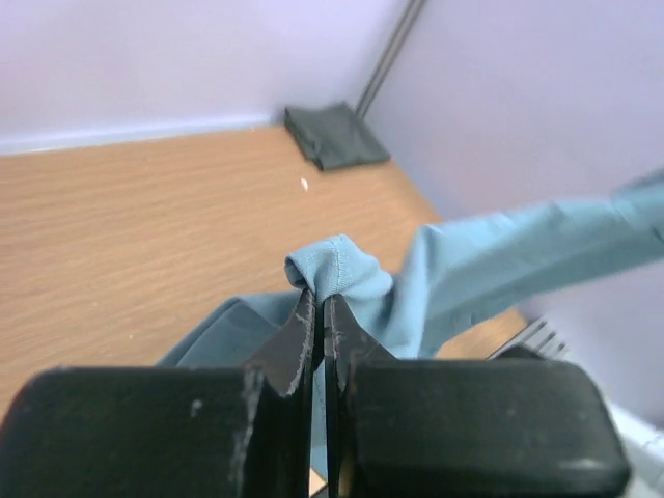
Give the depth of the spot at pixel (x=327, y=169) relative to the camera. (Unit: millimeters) Roughly 949 millimeters from the viewpoint.
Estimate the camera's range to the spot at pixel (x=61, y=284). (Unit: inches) 23.0 inches or so.
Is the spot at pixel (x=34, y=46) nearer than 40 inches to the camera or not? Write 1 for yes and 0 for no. 1
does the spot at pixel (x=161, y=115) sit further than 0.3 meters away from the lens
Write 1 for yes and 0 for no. 1
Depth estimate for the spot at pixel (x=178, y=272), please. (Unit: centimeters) Roughly 66.4 centimeters from the viewpoint.
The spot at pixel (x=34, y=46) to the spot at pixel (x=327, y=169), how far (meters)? That's roughly 0.567 meters.
